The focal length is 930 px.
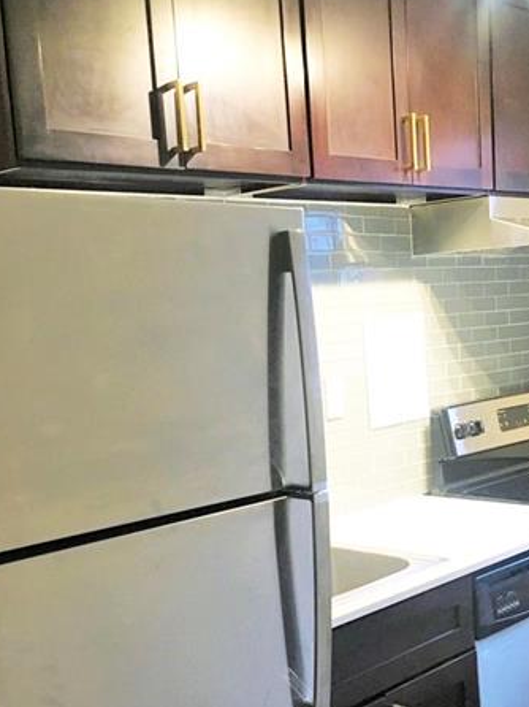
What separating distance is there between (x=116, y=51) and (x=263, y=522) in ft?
3.09

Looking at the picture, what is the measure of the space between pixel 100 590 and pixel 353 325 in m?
1.53

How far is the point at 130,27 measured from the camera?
1.86 metres

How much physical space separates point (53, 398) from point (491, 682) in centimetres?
143

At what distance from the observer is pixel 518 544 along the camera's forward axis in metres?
2.28

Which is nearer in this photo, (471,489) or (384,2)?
(384,2)

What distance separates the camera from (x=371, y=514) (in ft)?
9.01

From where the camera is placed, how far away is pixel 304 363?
5.42ft

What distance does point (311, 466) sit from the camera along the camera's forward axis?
166 cm

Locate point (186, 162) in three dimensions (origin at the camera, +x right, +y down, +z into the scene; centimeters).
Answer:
(-16, -39, 194)

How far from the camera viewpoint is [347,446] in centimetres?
273

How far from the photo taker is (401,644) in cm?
200

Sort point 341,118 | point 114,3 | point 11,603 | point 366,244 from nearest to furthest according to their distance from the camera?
point 11,603
point 114,3
point 341,118
point 366,244

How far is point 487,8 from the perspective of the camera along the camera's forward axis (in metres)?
2.66

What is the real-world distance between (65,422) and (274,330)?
424 millimetres

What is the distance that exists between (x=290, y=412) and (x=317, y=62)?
37.5 inches

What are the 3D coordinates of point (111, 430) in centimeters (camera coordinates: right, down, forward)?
(-23, 12, 140)

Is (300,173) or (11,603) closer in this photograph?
(11,603)

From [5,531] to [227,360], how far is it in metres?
0.46

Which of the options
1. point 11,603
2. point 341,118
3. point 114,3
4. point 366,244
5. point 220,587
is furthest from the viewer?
point 366,244

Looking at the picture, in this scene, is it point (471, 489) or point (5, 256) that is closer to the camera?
point (5, 256)

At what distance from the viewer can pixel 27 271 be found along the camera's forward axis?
1.32 meters

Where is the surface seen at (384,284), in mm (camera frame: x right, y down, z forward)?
(367, -210, 2855)
